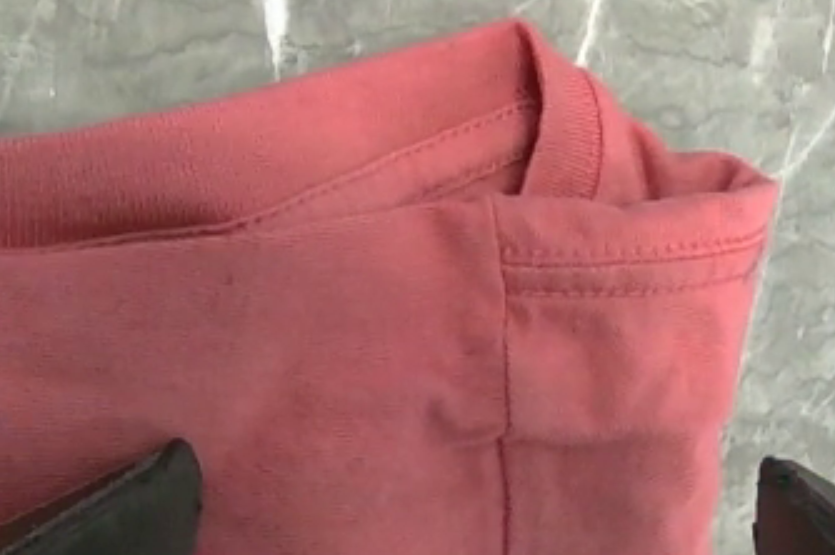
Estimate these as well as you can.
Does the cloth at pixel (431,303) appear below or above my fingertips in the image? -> Above.
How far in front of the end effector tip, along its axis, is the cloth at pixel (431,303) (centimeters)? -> 3.2cm.
